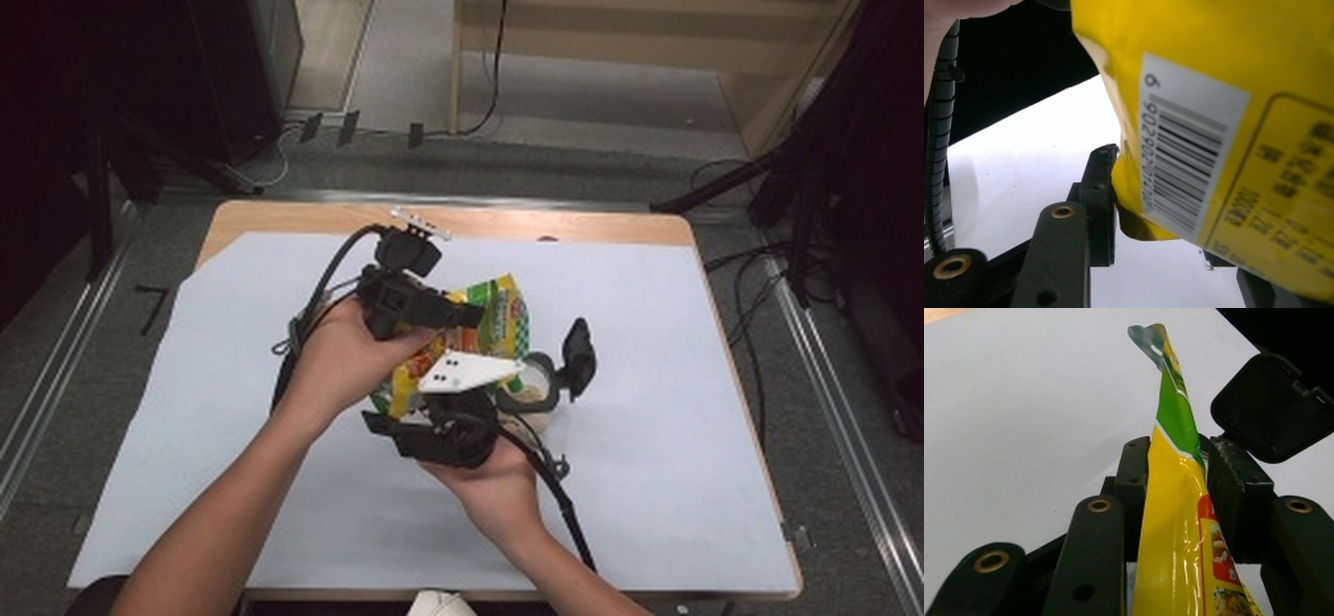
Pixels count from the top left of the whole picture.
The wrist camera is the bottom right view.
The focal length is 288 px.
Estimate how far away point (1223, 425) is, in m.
0.230
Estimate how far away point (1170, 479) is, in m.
0.092
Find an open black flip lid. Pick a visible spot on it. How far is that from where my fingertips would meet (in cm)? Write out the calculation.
Where the fingertips would meet: pixel (1177, 462), depth ≈ 11.2 cm
Open black flip lid: pixel (1275, 409), depth ≈ 20.0 cm
Ahead = object depth - fingertip depth = 20.0 - 11.2 = 8.8 cm
Right of the fingertips ≈ 7.7 cm
Down from the fingertips ≈ -3.6 cm
Straight-line distance = √(ahead² + right² + down²) = √(8.8² + 7.7² + (-3.6)²) = 12.2 cm
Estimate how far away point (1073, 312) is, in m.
0.350
